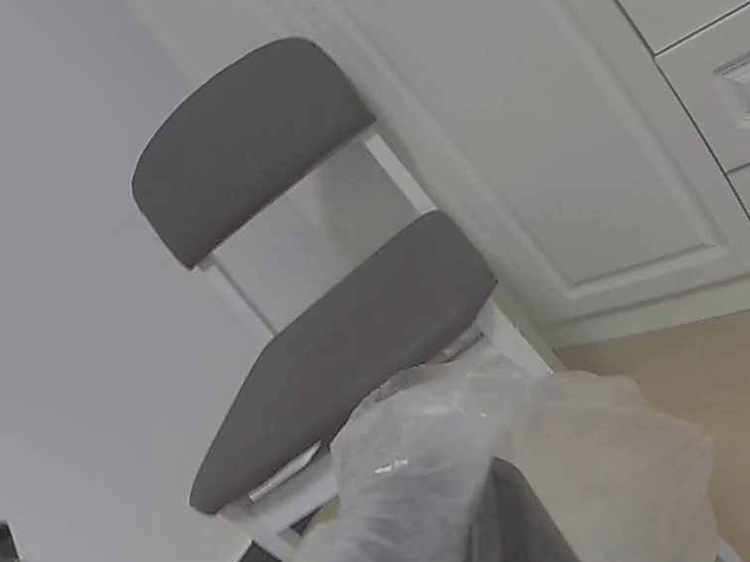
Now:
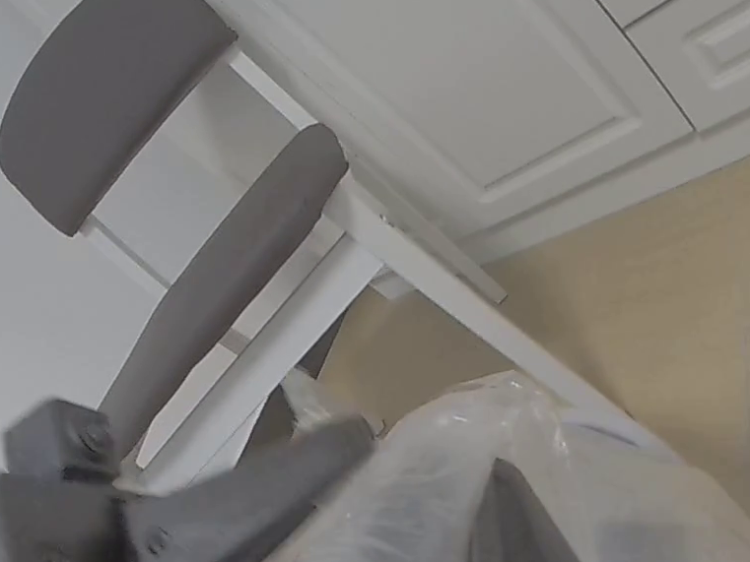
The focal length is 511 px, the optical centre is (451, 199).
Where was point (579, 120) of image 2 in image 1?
[672, 242]
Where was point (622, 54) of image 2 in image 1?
[721, 193]
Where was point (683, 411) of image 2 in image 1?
[730, 517]
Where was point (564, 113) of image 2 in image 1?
[659, 234]
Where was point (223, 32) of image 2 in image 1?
[363, 114]
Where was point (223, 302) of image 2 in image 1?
[378, 383]
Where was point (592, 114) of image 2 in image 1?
[685, 239]
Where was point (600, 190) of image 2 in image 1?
[679, 303]
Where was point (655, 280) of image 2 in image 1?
[719, 395]
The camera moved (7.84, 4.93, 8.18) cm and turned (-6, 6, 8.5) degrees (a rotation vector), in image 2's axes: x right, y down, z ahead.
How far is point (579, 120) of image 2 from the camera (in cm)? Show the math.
In image 1: (672, 242)
Lens distortion: too large to triangulate
Estimated depth ~ 67.6 cm
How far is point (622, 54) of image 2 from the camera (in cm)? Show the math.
In image 1: (721, 193)
Lens distortion: too large to triangulate
Estimated depth ~ 58.8 cm
